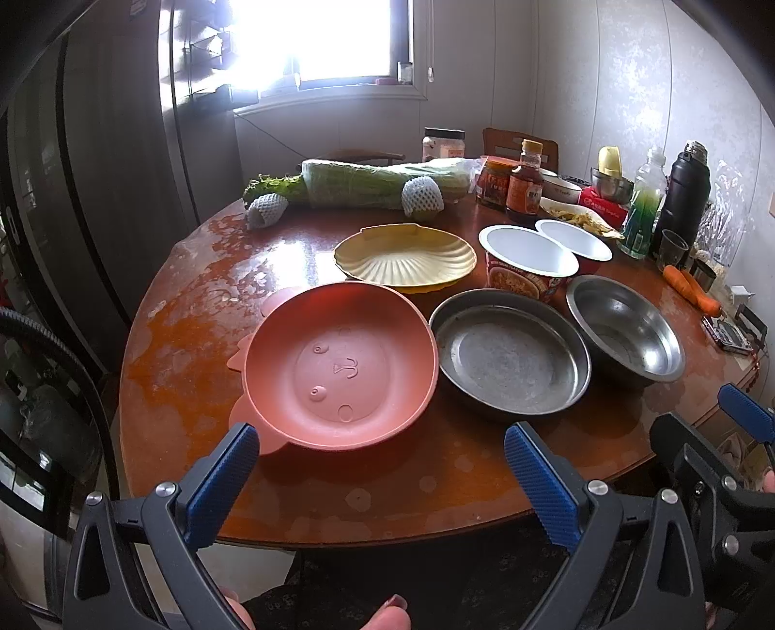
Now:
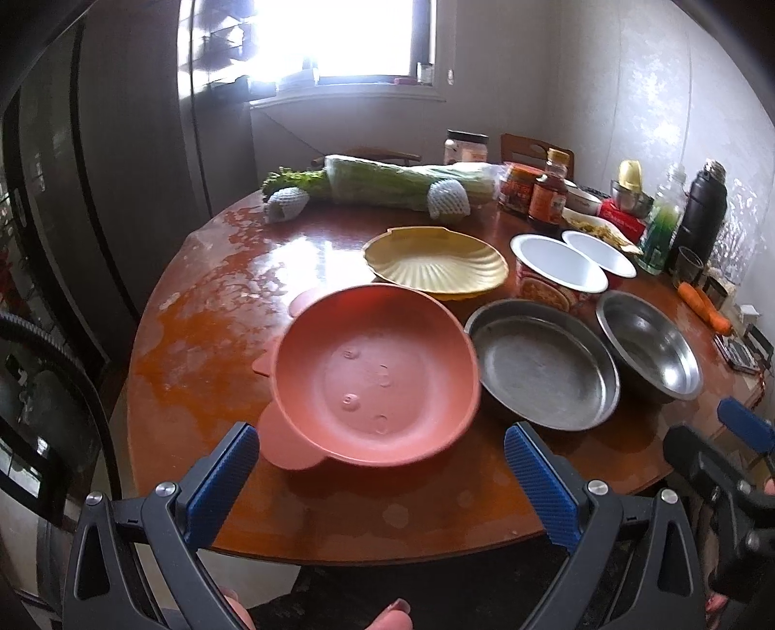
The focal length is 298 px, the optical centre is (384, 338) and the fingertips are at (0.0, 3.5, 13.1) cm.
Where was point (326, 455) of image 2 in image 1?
[289, 441]
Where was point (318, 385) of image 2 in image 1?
[288, 379]
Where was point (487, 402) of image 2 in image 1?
[452, 391]
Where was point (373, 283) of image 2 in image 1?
[341, 281]
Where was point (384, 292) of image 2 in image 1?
[352, 289]
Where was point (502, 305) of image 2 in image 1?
[468, 295]
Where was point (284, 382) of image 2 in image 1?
[254, 377]
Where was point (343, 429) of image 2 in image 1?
[309, 418]
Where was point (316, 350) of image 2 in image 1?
[286, 346]
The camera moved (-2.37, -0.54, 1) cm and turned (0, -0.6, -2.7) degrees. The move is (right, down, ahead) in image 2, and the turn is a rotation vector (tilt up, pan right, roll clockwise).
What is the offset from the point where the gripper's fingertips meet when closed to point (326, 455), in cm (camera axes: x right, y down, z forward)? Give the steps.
Same point in image 1: (289, 441)
Lens distortion: too large to triangulate
Estimated depth ≈ 13.9 cm
Right of the camera ≈ -2.9 cm
Down from the camera ≈ 5.9 cm
From the fingertips = (right, down, depth) − fingertips = (-2.9, 5.9, 13.9) − (0.0, 3.5, 13.1) = (-2.9, 2.4, 0.8) cm
Between the fingers? no
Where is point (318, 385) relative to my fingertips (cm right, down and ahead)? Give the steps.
Same point in image 1: (288, 379)
Lens distortion: too large to triangulate
Estimated depth ≈ 19.8 cm
Right of the camera = (x − centre x) × depth / focal length = (318 − 384) × 19.8 / 298 = -4.4 cm
Down from the camera = (y − centre y) × depth / focal length = (385 − 338) × 19.8 / 298 = 3.1 cm
From the fingertips = (right, down, depth) − fingertips = (-4.4, 3.1, 19.8) − (0.0, 3.5, 13.1) = (-4.4, -0.4, 6.7) cm
Between the fingers? no
